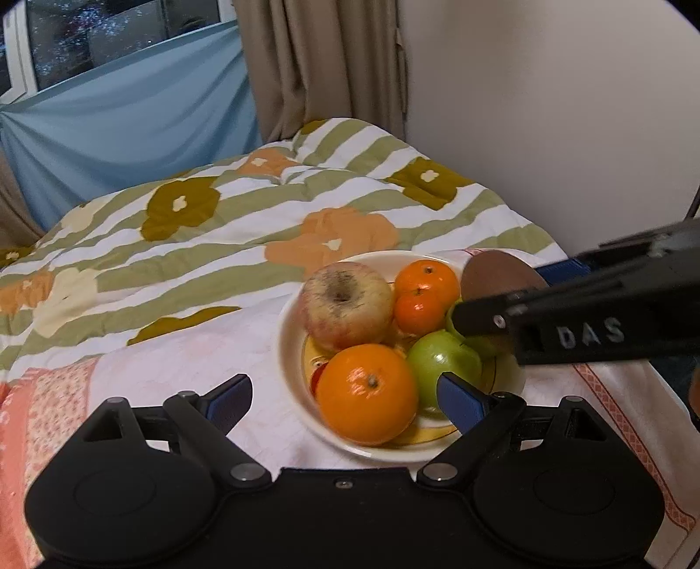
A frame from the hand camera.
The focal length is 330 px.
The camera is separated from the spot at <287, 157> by one hundred five centimetres.
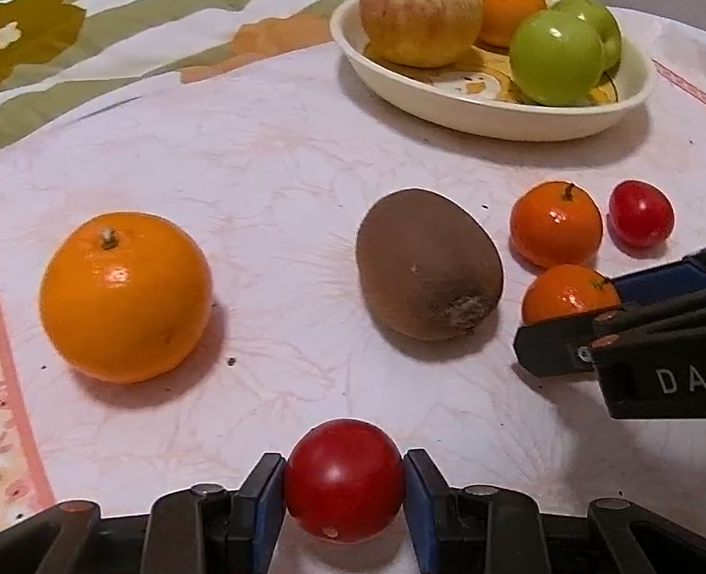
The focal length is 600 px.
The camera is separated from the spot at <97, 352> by eighteen centimetres.
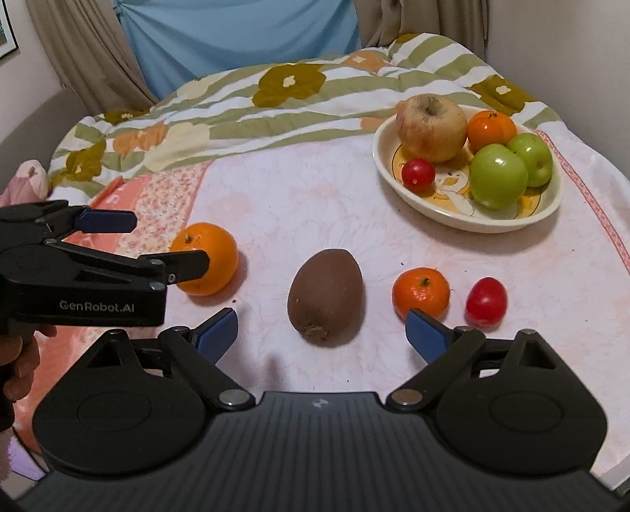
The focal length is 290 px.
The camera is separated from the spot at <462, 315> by nineteen centimetres.
